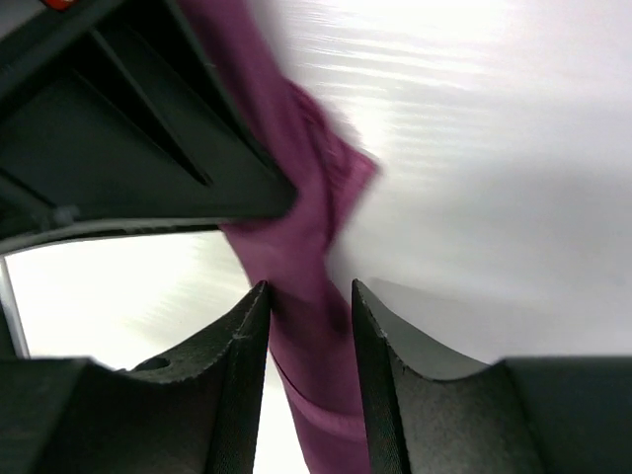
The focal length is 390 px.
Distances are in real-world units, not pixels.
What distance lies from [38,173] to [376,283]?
12.0cm

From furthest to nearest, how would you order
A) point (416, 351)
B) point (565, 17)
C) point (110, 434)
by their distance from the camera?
1. point (565, 17)
2. point (416, 351)
3. point (110, 434)

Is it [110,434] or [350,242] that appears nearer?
[110,434]

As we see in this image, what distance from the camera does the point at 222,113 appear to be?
0.121 m

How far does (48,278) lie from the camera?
0.795 feet

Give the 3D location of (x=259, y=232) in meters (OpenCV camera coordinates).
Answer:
(-0.021, -0.002, 0.150)

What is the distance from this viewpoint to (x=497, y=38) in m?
0.115

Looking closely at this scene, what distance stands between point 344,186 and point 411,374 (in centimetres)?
9.3

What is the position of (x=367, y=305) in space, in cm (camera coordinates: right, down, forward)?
(1.7, 2.1, 11.9)

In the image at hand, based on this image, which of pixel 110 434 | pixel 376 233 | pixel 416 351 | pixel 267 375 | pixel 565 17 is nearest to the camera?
pixel 110 434

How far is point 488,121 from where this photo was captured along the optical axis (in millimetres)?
124

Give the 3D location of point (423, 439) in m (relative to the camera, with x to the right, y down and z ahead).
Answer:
(0.017, 0.031, 0.059)

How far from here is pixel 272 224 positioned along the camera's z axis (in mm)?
148

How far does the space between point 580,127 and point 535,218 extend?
1.21 inches

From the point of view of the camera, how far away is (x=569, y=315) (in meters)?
0.136

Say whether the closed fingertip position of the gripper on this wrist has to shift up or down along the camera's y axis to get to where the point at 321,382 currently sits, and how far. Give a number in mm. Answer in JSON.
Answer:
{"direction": "down", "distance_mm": 41}

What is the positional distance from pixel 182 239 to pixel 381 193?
0.102 meters

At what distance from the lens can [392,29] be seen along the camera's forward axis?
125 millimetres

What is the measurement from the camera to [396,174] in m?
0.141

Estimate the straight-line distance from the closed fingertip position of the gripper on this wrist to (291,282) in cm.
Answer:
0.9

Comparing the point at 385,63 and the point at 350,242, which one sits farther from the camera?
the point at 350,242

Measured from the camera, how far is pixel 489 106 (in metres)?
0.123

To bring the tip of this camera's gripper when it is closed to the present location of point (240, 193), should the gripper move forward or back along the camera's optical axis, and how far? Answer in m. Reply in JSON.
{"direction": "back", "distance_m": 0.023}

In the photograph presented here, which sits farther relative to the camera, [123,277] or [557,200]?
[123,277]

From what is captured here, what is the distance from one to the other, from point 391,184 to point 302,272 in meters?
0.048

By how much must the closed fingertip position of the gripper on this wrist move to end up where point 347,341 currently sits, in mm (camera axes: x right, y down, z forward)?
(16, 23, 14)

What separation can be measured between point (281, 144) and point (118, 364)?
0.638 ft
